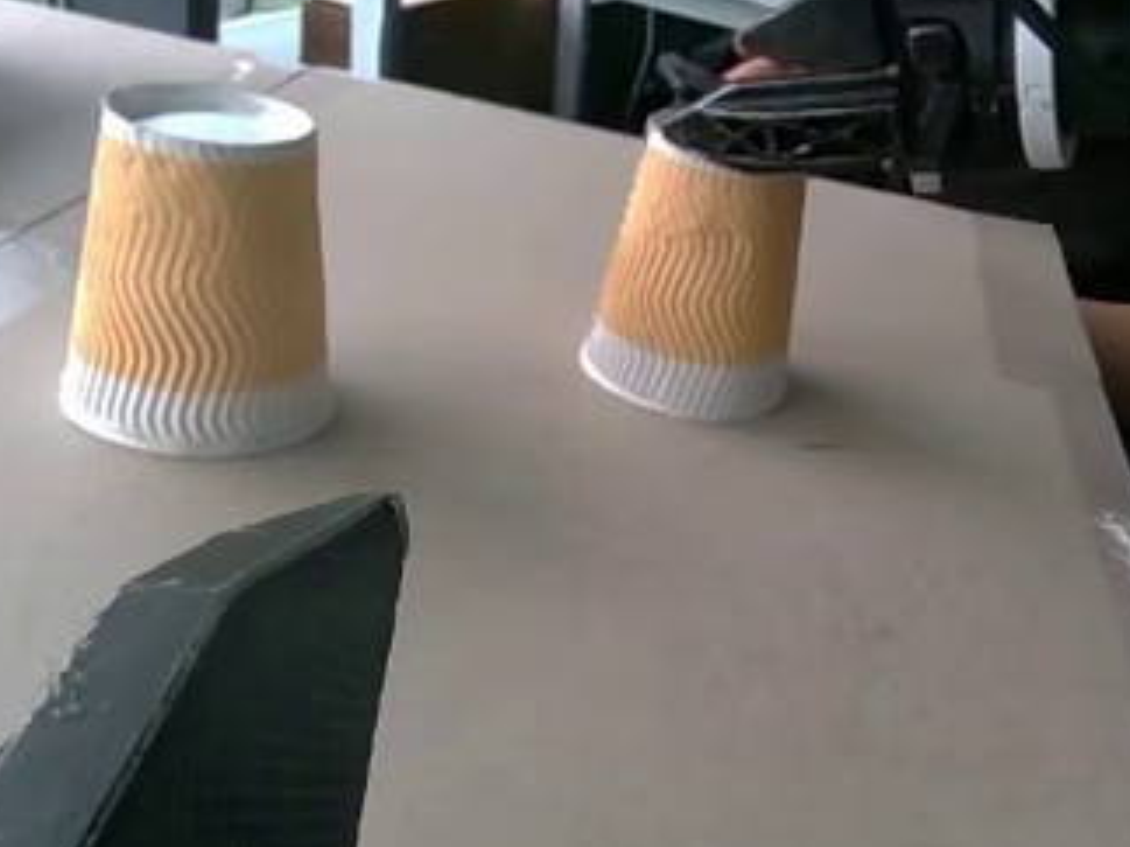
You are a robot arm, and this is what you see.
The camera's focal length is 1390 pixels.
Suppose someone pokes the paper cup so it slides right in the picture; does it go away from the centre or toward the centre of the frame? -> toward the centre
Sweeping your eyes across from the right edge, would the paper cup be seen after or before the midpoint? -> after
